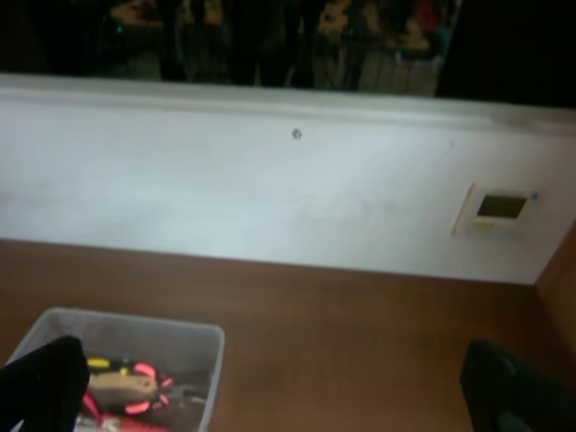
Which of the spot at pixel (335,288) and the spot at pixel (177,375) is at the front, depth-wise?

the spot at pixel (177,375)

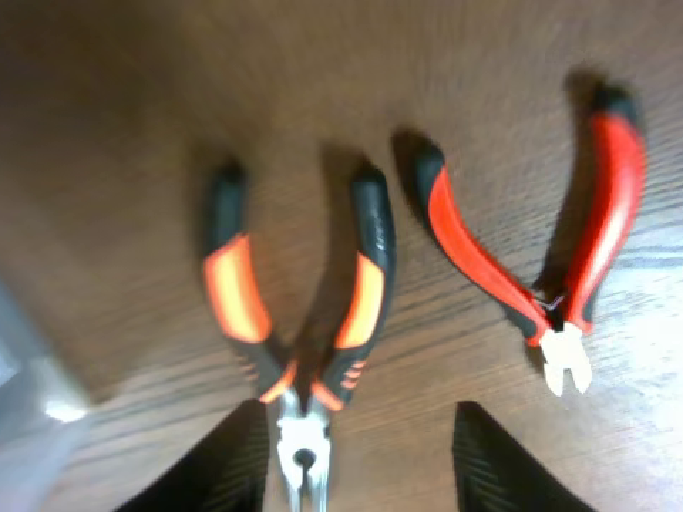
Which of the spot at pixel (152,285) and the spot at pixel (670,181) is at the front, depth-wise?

the spot at pixel (670,181)

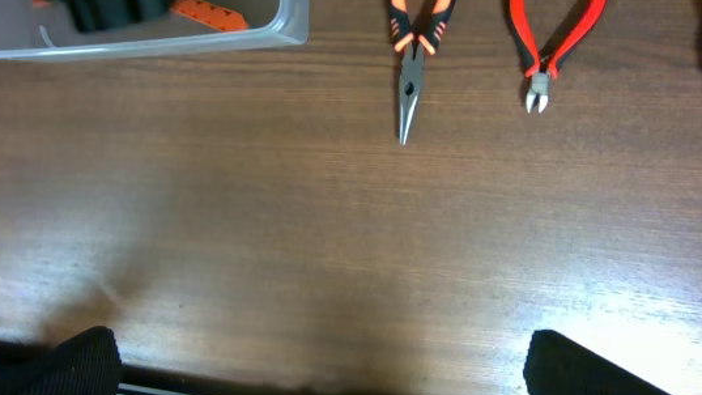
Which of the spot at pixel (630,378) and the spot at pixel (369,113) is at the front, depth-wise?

the spot at pixel (630,378)

